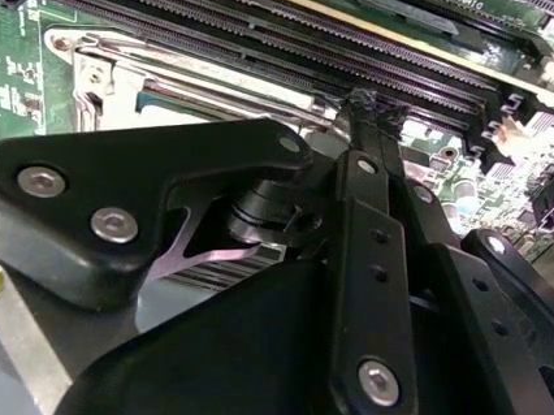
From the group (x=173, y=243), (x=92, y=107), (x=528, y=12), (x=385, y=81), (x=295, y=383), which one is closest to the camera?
(x=295, y=383)

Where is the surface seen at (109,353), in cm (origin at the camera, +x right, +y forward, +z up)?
(-2.0, 6.4, -1.7)

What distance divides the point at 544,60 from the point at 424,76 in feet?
0.109

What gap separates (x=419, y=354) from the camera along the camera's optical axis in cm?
8.1

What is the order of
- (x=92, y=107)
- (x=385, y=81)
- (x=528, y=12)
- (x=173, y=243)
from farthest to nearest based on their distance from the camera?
(x=92, y=107)
(x=385, y=81)
(x=528, y=12)
(x=173, y=243)

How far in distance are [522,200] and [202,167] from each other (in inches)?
5.16

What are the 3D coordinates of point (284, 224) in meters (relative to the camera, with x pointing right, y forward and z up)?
(0.002, 0.110, -0.003)

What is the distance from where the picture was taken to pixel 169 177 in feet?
0.287

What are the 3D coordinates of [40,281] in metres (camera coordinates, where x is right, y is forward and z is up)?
(-0.032, 0.074, -0.010)

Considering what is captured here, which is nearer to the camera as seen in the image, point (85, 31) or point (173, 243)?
point (173, 243)

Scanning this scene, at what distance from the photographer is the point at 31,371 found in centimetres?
7.4

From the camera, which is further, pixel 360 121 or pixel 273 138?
pixel 360 121

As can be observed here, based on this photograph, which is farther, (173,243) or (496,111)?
(496,111)

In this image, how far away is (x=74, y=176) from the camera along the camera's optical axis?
0.260ft

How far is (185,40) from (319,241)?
0.251 feet

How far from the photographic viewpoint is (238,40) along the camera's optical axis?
145 mm

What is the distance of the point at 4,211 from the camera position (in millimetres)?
71

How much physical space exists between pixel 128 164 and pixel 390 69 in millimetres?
84

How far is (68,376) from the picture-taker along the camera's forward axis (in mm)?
67

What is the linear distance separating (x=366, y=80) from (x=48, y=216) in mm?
104

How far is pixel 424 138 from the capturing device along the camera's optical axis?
0.164 metres

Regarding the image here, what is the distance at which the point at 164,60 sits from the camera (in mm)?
154
